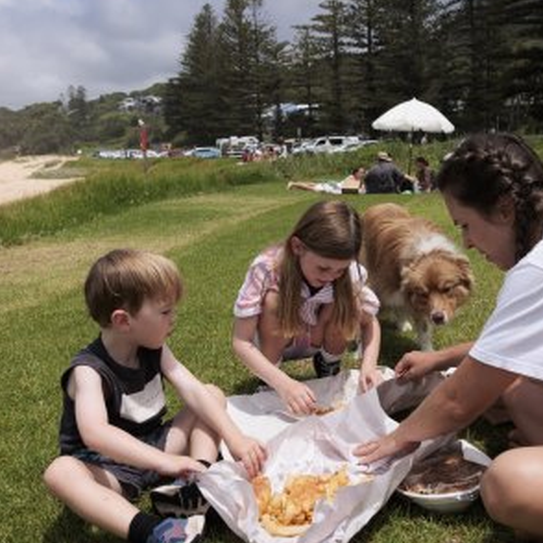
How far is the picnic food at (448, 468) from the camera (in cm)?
282.2
